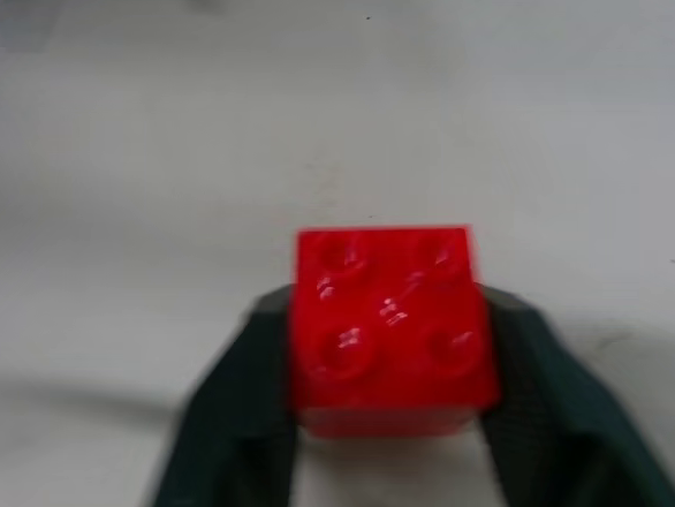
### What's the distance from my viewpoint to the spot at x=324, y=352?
7.2 cm

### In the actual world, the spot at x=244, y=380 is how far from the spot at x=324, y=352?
1.3 cm

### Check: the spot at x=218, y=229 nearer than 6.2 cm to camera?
Nope

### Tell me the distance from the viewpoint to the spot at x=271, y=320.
7.8 cm

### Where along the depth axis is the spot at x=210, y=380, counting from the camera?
6.6 cm

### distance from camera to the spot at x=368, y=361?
7.0 cm

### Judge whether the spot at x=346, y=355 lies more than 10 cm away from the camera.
Nope

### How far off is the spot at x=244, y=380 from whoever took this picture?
6.6 cm

